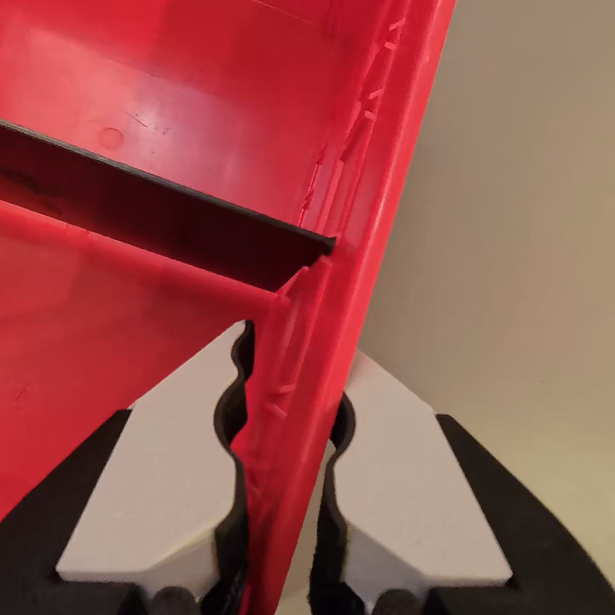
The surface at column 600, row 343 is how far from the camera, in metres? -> 0.229 m
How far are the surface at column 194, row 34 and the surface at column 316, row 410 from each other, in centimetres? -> 19.6 cm
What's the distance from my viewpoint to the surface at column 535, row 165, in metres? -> 0.241 m
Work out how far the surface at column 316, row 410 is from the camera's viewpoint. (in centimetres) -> 9.9 cm
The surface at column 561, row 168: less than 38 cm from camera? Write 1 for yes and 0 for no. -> 1
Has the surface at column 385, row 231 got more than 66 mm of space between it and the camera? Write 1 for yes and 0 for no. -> 1
